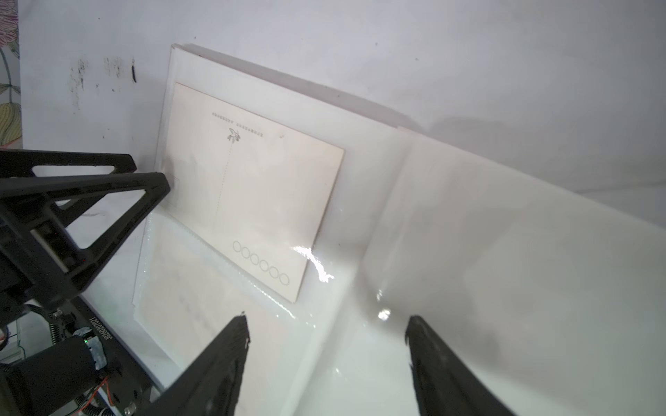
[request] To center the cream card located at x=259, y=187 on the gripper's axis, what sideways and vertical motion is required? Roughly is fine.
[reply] left 2 inches and up 1 inch
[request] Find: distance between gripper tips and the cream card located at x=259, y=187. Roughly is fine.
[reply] 4 inches
